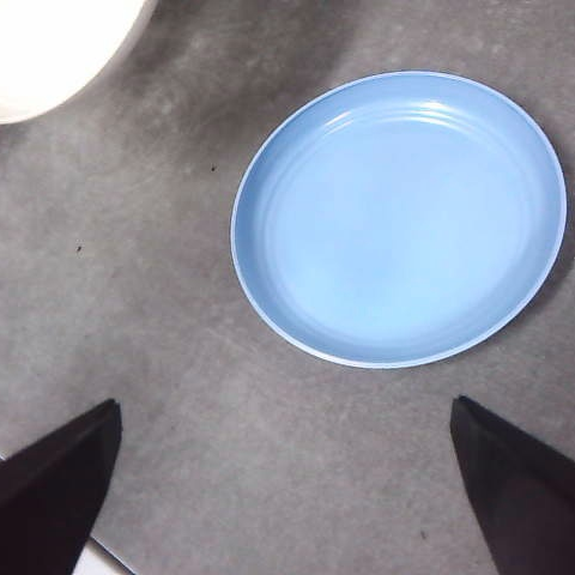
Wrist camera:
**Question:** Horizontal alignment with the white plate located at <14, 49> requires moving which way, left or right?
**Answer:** left

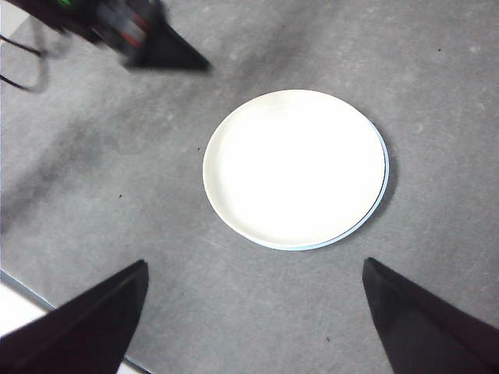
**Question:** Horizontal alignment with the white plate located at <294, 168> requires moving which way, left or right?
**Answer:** right

